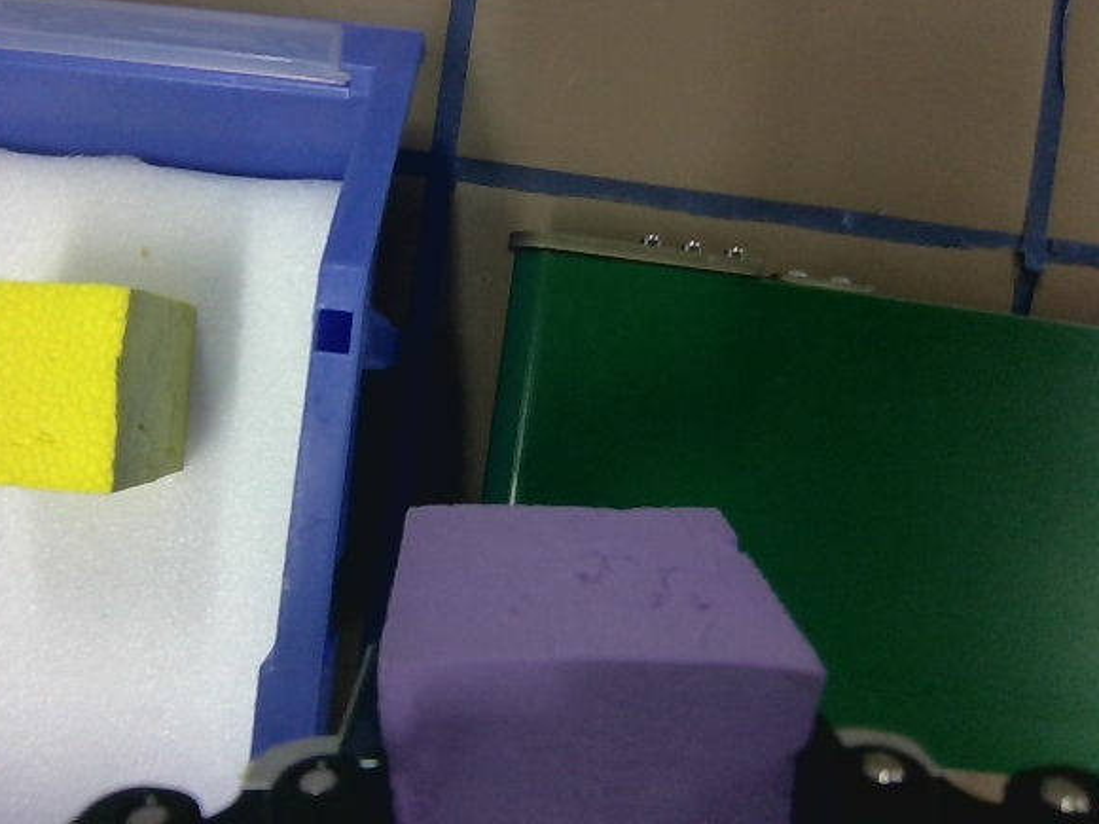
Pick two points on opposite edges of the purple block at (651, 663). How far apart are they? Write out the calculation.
True size ~ 6.2 cm
Endpoints: (378, 663), (821, 663)
Apparent size = 821 - 378 = 443 px
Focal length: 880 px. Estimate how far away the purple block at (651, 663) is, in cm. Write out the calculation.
Distance = focal length * true size / apparent size = 880 * 6.2 / 443 = 12.3 cm
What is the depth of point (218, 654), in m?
0.311
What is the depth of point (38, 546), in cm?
30.9
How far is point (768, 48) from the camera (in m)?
0.351
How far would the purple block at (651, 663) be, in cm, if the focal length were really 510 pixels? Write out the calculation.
Distance = focal length * true size / apparent size = 510 * 6.2 / 443 = 7.1 cm
